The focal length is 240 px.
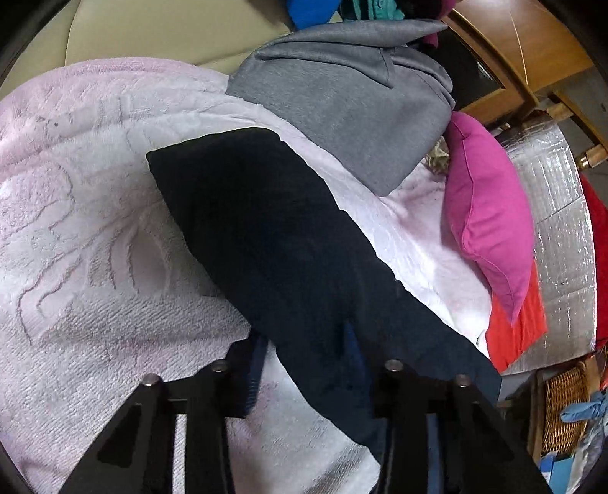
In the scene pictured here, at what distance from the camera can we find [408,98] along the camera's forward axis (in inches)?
10.81

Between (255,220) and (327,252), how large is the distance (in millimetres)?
44

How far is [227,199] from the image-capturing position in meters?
0.121

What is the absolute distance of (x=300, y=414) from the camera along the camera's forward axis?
0.111 metres

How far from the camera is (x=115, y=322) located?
0.248ft

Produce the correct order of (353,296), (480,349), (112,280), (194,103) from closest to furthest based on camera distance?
1. (112,280)
2. (353,296)
3. (194,103)
4. (480,349)

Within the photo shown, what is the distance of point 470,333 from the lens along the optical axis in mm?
381

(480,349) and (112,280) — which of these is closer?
(112,280)

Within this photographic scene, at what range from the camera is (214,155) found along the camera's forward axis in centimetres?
12.8

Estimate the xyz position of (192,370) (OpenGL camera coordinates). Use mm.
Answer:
(-52, -57, -90)

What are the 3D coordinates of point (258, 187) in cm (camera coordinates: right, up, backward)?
(-2.6, 3.5, -13.2)

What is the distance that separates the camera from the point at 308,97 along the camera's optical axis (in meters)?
0.218

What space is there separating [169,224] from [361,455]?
8.09 inches

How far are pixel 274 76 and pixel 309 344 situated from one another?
9.84 inches

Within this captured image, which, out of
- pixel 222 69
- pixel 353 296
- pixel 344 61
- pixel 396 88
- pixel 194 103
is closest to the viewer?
pixel 353 296

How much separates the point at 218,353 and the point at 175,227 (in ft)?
0.231

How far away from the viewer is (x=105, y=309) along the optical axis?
75 mm

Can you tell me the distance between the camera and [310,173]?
16.6 centimetres

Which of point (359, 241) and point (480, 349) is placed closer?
point (359, 241)

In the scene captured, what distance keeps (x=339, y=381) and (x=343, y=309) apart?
3.8 centimetres

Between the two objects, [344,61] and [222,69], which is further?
[344,61]

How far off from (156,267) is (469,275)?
466mm

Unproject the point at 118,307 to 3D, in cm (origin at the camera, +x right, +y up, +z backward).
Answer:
(-8.4, -2.6, -7.9)
